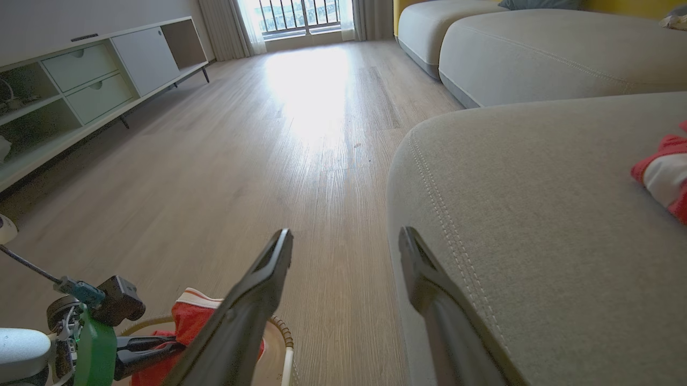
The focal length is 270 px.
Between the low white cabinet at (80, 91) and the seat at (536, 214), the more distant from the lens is the low white cabinet.
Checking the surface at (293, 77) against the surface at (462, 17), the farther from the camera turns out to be the surface at (293, 77).
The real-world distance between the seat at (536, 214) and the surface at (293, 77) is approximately 2073 mm.
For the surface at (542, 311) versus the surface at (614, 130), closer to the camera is the surface at (542, 311).
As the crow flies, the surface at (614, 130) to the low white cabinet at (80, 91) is 1734 mm.
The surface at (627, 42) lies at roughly 545 mm from the camera.
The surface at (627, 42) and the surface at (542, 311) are 756 mm apart.
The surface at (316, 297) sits 556 mm from the camera.
